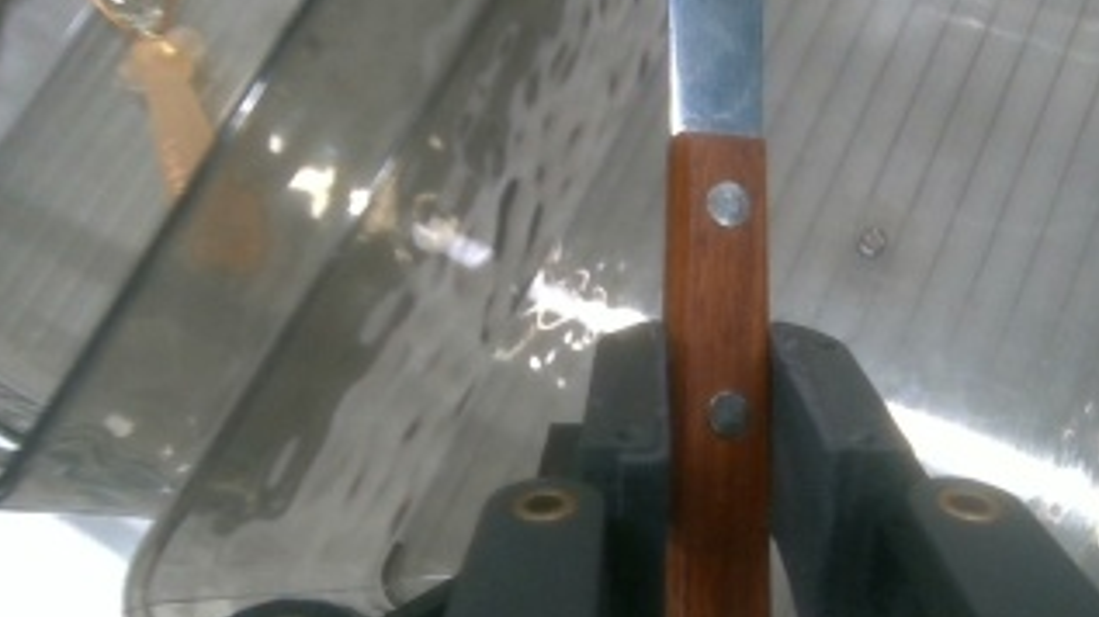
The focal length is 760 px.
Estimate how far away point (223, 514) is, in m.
0.119
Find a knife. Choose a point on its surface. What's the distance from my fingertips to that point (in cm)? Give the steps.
Where the fingertips would meet: pixel (707, 377), depth ≈ 11.2 cm
Knife: pixel (715, 615), depth ≈ 8.5 cm
Ahead = object depth − fingertip depth = 8.5 − 11.2 = -2.7 cm
Right of the fingertips ≈ -0.1 cm
Down from the fingertips ≈ 2.5 cm
Distance = √(ahead² + right² + down²) = √((-2.7)² + (-0.1)² + 2.5²) = 3.7 cm
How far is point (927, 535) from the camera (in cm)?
6.2
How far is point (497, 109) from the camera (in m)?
0.146
